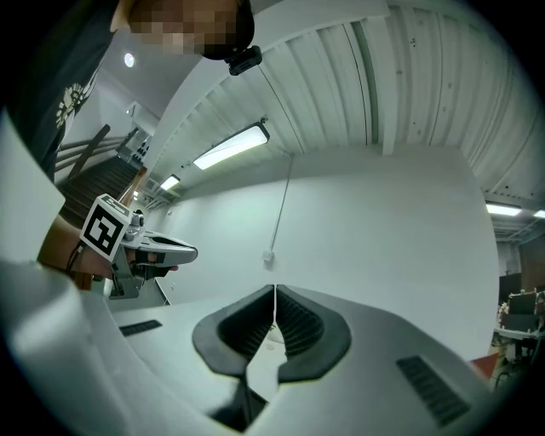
Q1. How far off is point [302, 298] from whoever took this picture?
A1. Somewhere near 8.1cm.

Q2. how about point [275, 266], is it farther than 200cm from the camera
A2. No

Q3. Work out how far point [364, 144] is from point [299, 122].
A3. Roughly 75.3cm in a straight line.

Q4. What's the depth to point [261, 277]?
A4. That's 107.3cm.

Q5. Answer this for the image: point [160, 195] closer to the camera than point [299, 122]?
A5. No

Q6. From this vantage point, how far off is point [318, 180]?
A6. Approximately 120.7cm.

Q7. Range to point [364, 144]?
A7. Depth: 110.4cm.

